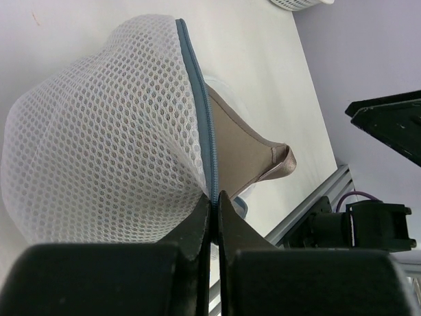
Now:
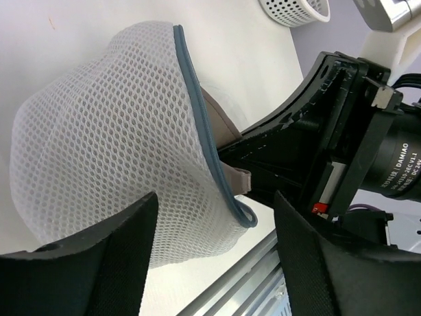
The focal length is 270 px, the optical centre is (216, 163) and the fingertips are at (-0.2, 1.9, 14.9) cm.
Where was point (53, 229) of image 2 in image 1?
[46, 232]
